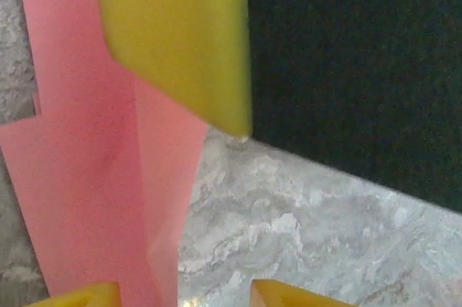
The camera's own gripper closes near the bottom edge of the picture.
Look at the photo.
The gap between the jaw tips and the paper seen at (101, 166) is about 4.0 centimeters.
